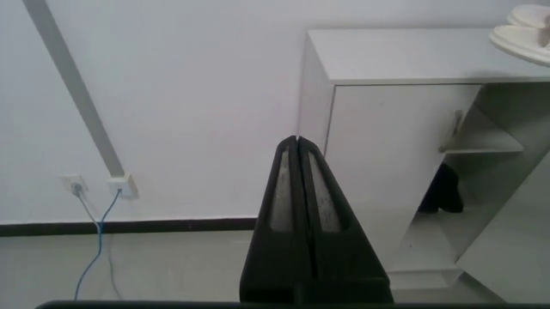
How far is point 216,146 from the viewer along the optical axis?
2.840 ft

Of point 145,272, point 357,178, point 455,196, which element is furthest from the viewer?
point 145,272

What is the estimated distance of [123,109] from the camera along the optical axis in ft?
2.521

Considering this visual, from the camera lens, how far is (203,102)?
0.765 m

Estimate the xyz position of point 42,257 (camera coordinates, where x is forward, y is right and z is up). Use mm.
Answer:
(1046, -867, -373)

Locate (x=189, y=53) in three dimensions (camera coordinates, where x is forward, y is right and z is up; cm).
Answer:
(67.9, -20.6, 25.0)

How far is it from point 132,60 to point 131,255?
2.412ft

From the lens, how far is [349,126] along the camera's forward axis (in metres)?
0.489

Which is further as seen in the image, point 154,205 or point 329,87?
point 154,205

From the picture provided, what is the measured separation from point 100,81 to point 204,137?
29.8 centimetres

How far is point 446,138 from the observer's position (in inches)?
20.77

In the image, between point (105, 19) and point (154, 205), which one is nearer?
point (105, 19)

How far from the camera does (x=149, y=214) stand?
41.81 inches

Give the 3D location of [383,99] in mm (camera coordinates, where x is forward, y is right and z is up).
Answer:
(460, 175, 94)

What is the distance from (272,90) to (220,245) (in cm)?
64.8

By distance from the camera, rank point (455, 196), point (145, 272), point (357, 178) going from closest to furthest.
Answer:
point (357, 178), point (455, 196), point (145, 272)

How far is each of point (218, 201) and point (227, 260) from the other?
22.4 cm

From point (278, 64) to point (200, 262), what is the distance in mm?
756

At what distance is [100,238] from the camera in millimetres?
1025

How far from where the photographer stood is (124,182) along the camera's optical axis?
0.910m

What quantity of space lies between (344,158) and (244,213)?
639 mm

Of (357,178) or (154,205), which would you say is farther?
(154,205)

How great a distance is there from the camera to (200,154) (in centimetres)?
88.3
